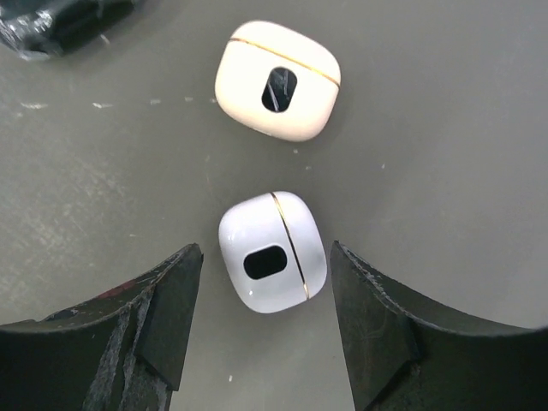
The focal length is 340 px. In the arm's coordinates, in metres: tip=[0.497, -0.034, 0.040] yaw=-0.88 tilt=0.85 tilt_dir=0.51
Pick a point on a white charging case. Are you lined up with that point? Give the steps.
White charging case: at (272, 253)
Going straight down, the gripper lands at: (265, 253)
Gap right in the picture ~ 0.003 m
Gap up in the picture ~ 0.002 m
Picture right, in the arm's axes = (cos(yaw), sin(yaw)) = (cos(-0.88), sin(-0.88)) = (0.637, -0.771)
Picture up, in the arm's axes = (-sin(yaw), cos(yaw)) = (0.771, 0.637)
Move = gap right * picture right + gap up * picture up = 0.003 * (0.637, -0.771) + 0.002 * (0.771, 0.637) = (0.003, -0.001) m
New position = tip + move = (0.497, -0.034) + (0.003, -0.001) = (0.500, -0.035) m
Distance to move = sqrt(0.003**2 + (-0.001)**2) = 0.003 m
Lined up (within 0.02 m)? 0.003 < 0.02, so yes
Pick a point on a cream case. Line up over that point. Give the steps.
Cream case: at (277, 80)
Going straight down, the gripper lands at: (265, 253)
Gap right in the picture ~ 0.003 m
Gap up in the picture ~ 0.074 m
Picture right, in the arm's axes = (cos(yaw), sin(yaw)) = (cos(-0.88), sin(-0.88)) = (0.637, -0.771)
Picture up, in the arm's axes = (-sin(yaw), cos(yaw)) = (0.771, 0.637)
Move = gap right * picture right + gap up * picture up = 0.003 * (0.637, -0.771) + 0.074 * (0.771, 0.637) = (0.059, 0.045) m
New position = tip + move = (0.497, -0.034) + (0.059, 0.045) = (0.556, 0.011) m
Distance to move = sqrt(0.059**2 + 0.045**2) = 0.074 m
Already lined up (within 0.02 m)? 0.074 >= 0.02, so no
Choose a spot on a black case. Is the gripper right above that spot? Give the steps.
Black case: at (60, 21)
Going straight down, the gripper lands at: (265, 253)
Gap right in the picture ~ -0.080 m
Gap up in the picture ~ 0.091 m
Picture right, in the arm's axes = (cos(yaw), sin(yaw)) = (cos(-0.88), sin(-0.88)) = (0.637, -0.771)
Picture up, in the arm's axes = (-sin(yaw), cos(yaw)) = (0.771, 0.637)
Move = gap right * picture right + gap up * picture up = -0.080 * (0.637, -0.771) + 0.091 * (0.771, 0.637) = (0.019, 0.120) m
New position = tip + move = (0.497, -0.034) + (0.019, 0.120) = (0.516, 0.086) m
Distance to move = sqrt(0.019**2 + 0.120**2) = 0.121 m
Lined up (within 0.02 m)? 0.121 >= 0.02, so no
